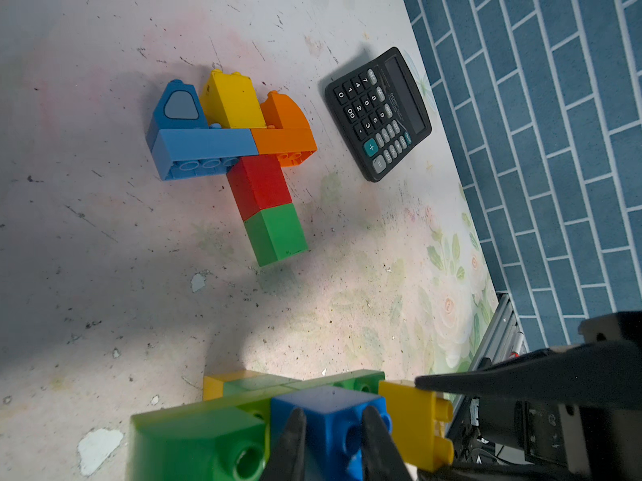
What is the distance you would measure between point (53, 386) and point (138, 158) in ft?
0.436

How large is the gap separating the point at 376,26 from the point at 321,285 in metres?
0.399

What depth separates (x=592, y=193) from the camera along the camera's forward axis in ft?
1.503

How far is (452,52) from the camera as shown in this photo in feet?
1.792

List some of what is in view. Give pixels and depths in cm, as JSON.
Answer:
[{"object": "yellow brick", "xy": [413, 420], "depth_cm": 11.8}]

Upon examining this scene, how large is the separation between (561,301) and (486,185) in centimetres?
27.6

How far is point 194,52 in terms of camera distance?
0.766ft

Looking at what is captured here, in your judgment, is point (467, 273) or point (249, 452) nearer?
point (249, 452)

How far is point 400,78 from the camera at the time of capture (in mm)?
376

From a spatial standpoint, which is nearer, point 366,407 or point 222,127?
point 366,407

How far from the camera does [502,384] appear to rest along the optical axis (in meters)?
0.099

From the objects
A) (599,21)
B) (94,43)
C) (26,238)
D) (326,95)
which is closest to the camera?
(26,238)

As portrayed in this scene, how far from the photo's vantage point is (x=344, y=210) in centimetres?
30.9

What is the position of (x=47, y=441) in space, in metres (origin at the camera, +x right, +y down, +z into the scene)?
(-0.139, 0.095, 0.137)

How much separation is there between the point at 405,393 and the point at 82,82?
25.4cm

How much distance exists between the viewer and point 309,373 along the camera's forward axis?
0.237 meters

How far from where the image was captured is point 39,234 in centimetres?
15.3

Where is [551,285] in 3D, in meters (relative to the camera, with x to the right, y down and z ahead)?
(0.486, 0.089, 0.539)
